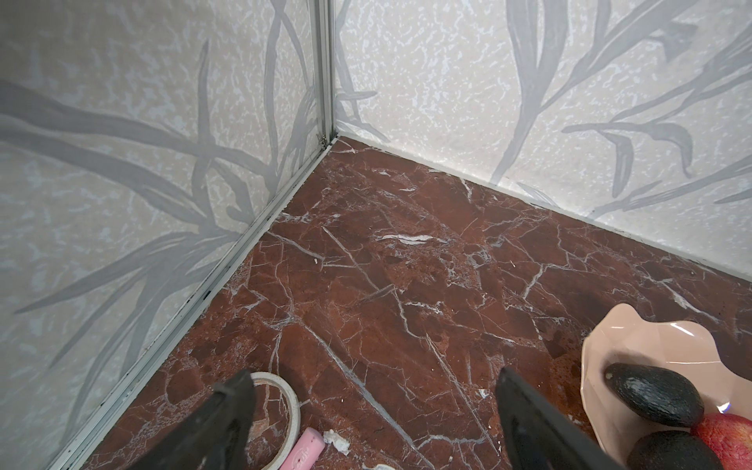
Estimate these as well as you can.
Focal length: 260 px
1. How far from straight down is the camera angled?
36°
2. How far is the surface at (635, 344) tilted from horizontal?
39°
